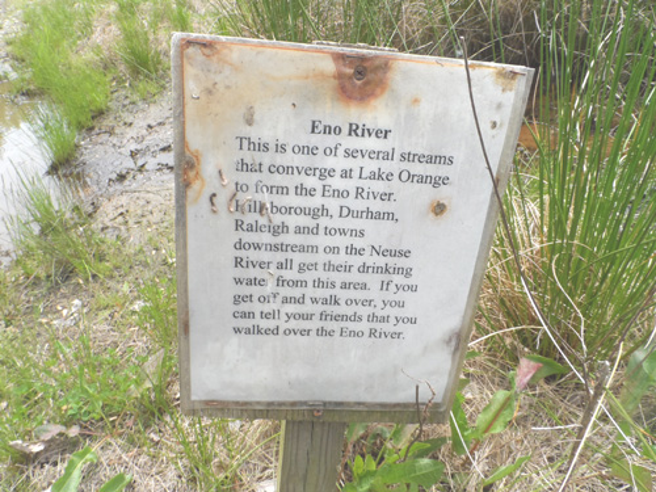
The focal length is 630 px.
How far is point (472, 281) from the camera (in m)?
0.46
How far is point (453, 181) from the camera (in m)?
0.42
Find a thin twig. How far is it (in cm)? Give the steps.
Location: (508, 226)
Edge pixels: (461, 37), (584, 383)
Apparent size = sqrt((584 - 461)^2 + (383 - 37)^2) = 367 px
True size: about 27.2 cm
Depth = focal length * true size / apparent size = 630 * 27.2 / 367 = 46.7 cm
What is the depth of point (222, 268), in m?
0.43
